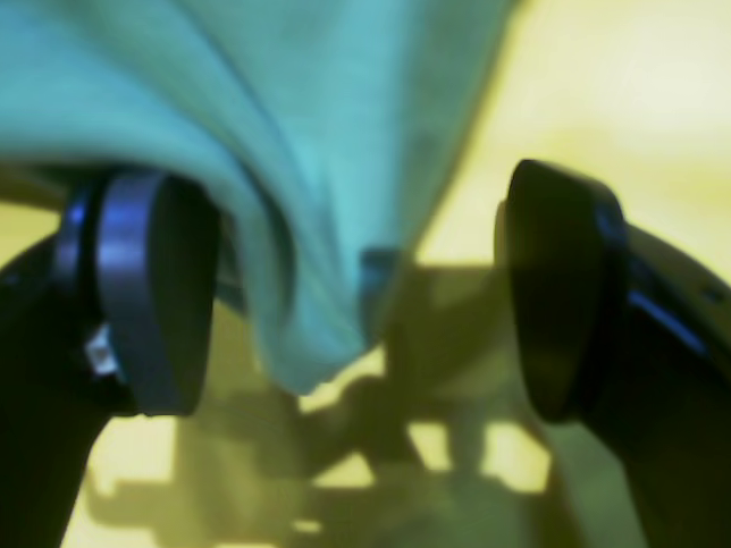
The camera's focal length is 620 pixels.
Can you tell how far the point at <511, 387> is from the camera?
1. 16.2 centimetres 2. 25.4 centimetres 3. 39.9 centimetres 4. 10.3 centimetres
1
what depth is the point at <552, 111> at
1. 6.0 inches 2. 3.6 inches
1
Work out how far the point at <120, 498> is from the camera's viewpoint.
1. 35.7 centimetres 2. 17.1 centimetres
2
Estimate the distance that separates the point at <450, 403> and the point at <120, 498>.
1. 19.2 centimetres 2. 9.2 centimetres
2
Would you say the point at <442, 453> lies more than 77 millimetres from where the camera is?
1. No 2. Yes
2
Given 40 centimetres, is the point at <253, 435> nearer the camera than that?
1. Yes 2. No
1
